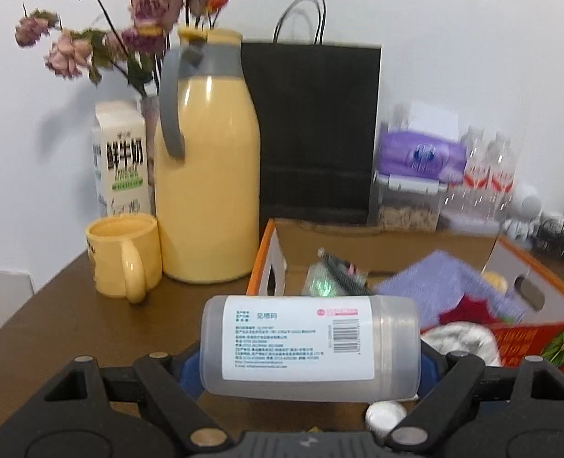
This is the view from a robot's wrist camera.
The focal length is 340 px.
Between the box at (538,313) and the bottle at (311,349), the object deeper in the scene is the box.
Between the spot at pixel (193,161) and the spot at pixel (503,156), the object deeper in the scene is the spot at pixel (503,156).
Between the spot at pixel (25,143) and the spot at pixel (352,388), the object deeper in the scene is the spot at pixel (25,143).
